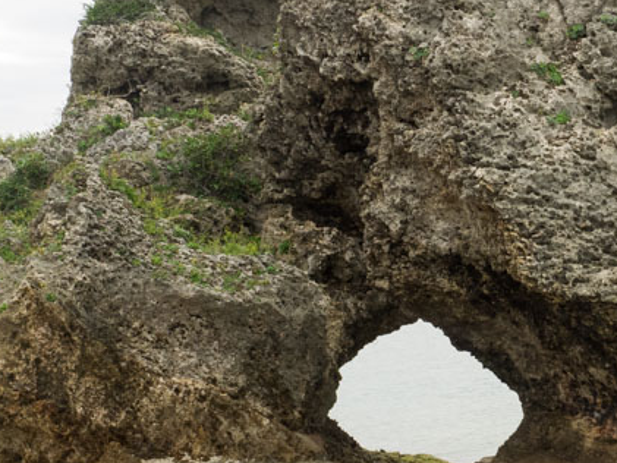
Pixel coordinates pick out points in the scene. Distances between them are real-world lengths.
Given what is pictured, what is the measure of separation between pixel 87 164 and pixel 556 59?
20.8ft

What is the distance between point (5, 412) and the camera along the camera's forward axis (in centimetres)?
1304

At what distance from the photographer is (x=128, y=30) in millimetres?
18472

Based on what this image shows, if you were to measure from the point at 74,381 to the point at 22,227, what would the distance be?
2512 mm

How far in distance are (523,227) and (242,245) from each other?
14.0 ft

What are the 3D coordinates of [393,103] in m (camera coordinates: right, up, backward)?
(0.86, 1.31, -11.67)

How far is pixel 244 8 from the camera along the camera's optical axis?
19967 millimetres

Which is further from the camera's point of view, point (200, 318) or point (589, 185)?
point (200, 318)

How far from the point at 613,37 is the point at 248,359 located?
214 inches

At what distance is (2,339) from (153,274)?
166cm

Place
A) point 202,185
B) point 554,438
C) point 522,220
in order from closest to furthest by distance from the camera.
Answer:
point 522,220
point 554,438
point 202,185

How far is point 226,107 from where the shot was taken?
17903 mm

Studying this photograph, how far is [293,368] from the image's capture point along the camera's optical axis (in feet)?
44.3

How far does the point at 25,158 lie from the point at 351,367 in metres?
21.0

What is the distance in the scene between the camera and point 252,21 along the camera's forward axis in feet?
65.7

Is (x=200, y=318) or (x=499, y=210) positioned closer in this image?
(x=499, y=210)

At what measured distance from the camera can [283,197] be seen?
14542mm

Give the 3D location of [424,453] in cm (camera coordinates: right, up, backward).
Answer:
(207, -389, -2064)

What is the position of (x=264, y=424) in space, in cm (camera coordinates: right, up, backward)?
(-45, -212, -1328)

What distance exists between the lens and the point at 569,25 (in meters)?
11.3

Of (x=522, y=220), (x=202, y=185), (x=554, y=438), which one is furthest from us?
(x=202, y=185)

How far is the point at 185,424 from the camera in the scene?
13.0 meters
